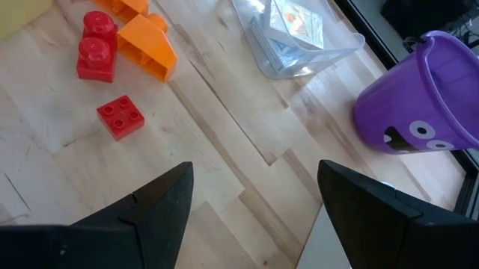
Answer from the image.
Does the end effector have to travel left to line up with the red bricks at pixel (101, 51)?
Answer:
Yes
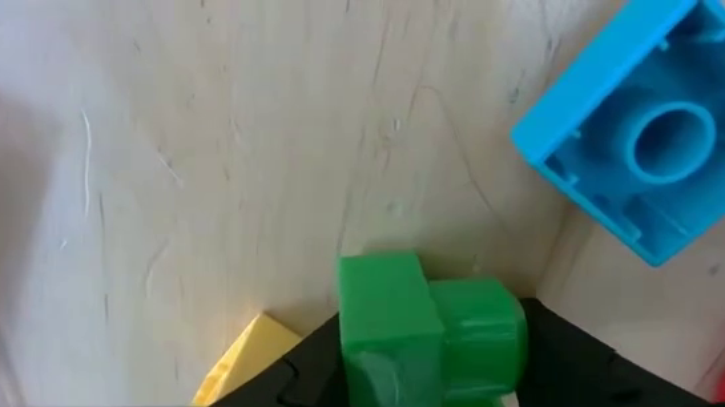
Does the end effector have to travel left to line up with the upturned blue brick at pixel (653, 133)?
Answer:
No
